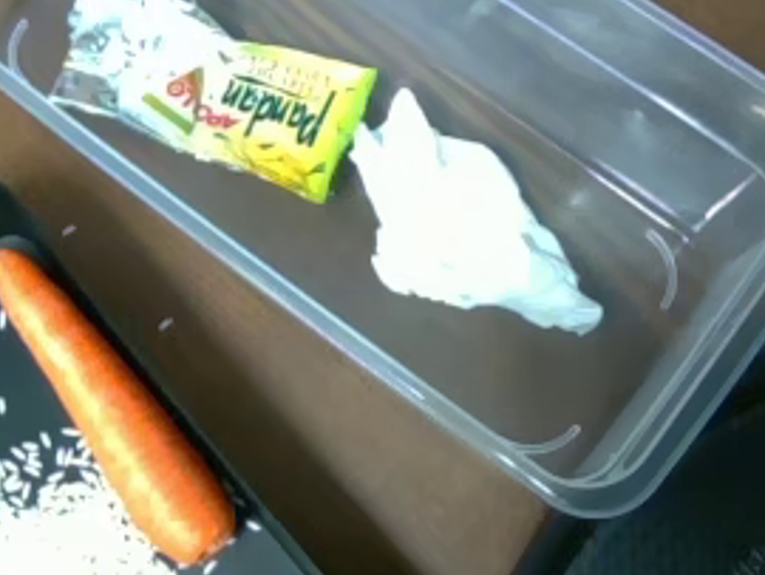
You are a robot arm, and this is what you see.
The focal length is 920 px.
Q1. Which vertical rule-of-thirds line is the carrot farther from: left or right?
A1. right

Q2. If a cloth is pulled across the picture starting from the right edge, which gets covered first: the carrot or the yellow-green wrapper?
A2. the yellow-green wrapper

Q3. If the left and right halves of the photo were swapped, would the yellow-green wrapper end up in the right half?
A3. yes

